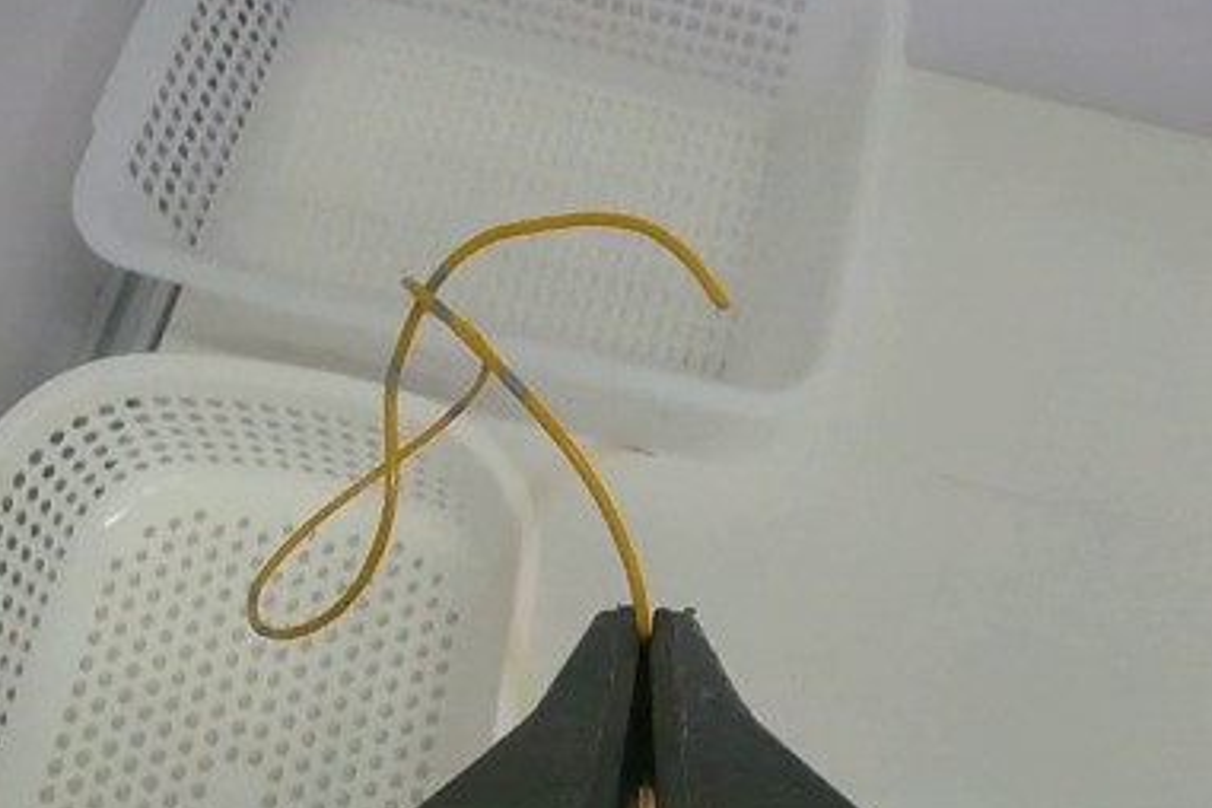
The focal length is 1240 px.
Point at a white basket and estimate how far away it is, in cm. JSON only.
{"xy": [402, 42], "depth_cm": 70.7}
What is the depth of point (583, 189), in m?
0.68
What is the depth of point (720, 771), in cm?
9.2
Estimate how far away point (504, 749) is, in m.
0.10
